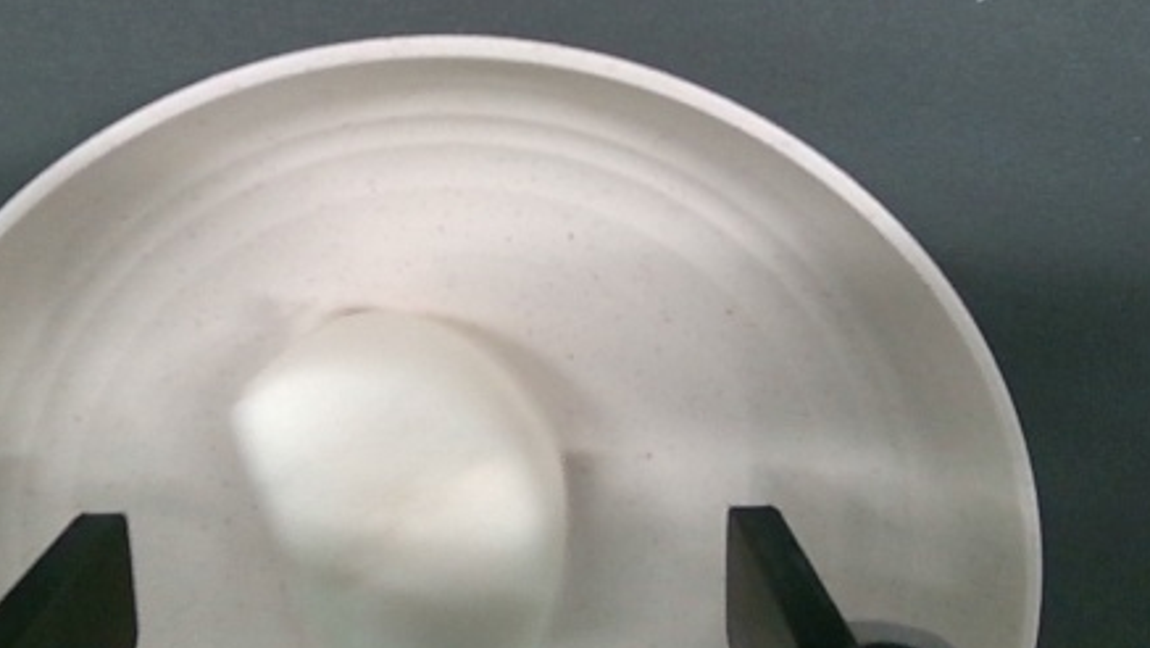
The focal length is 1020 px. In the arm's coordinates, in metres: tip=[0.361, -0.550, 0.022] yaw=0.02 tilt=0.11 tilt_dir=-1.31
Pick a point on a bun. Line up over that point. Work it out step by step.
Bun: at (411, 507)
Going straight down, the gripper lands at: (437, 513)
Error right in the picture ≈ -0.005 m
Error up in the picture ≈ 0.001 m
Picture right, in the arm's axes = (cos(yaw), sin(yaw)) = (cos(0.02), sin(0.02)) = (1.000, 0.020)
Picture up, in the arm's axes = (-sin(yaw), cos(yaw)) = (-0.020, 1.000)
Move = error right × picture right + error up × picture up = -0.005 × (1.000, 0.020) + 0.001 × (-0.020, 1.000) = (-0.005, 0.001) m
Target = tip + move = (0.361, -0.550) + (-0.005, 0.001) = (0.356, -0.549) m
Distance to move = √((-0.005)² + 0.001²) = 0.005 m
Lined up to begin with (within 0.02 m)? 0.005 < 0.02, so yes
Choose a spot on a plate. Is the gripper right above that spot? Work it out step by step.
Plate: at (440, 75)
Going straight down, the gripper lands at: (437, 513)
Error right in the picture ≈ 0.004 m
Error up in the picture ≈ 0.079 m
Picture right, in the arm's axes = (cos(yaw), sin(yaw)) = (cos(0.02), sin(0.02)) = (1.000, 0.020)
Picture up, in the arm's axes = (-sin(yaw), cos(yaw)) = (-0.020, 1.000)
Move = error right × picture right + error up × picture up = 0.004 × (1.000, 0.020) + 0.079 × (-0.020, 1.000) = (0.002, 0.079) m
Target = tip + move = (0.361, -0.550) + (0.002, 0.079) = (0.363, -0.471) m
Distance to move = √(0.002² + 0.079²) = 0.079 m
Lined up (within 0.02 m)? 0.079 ≥ 0.02, so no
